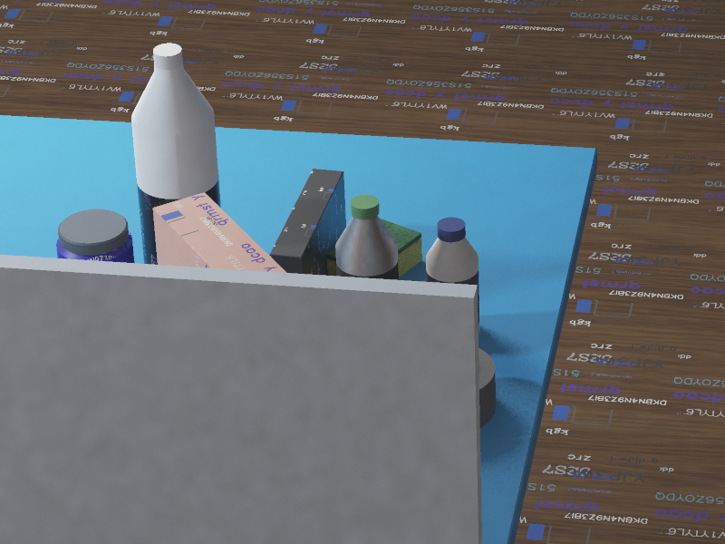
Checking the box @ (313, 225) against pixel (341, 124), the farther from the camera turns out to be pixel (341, 124).
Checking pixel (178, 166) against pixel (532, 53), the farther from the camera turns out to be pixel (532, 53).
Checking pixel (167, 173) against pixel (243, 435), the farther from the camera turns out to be pixel (167, 173).
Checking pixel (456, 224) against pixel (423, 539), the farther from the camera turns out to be pixel (456, 224).
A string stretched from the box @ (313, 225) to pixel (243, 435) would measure 2.3 feet.
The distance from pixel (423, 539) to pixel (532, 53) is 8.8 feet.
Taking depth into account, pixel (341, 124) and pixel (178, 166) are 6.1 feet apart.
